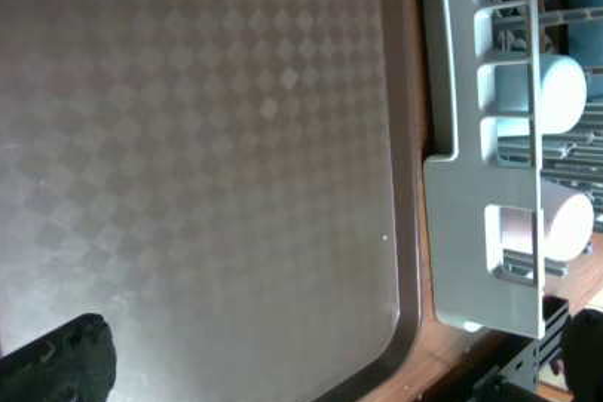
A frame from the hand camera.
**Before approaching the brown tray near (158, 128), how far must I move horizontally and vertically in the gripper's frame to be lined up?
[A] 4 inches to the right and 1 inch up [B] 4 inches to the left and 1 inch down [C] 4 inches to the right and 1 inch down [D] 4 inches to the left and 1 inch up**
B

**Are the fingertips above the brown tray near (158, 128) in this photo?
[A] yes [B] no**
B

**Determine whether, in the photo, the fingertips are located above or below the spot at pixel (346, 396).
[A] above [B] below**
A

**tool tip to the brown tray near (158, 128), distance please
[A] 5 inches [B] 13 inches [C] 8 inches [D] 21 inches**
C

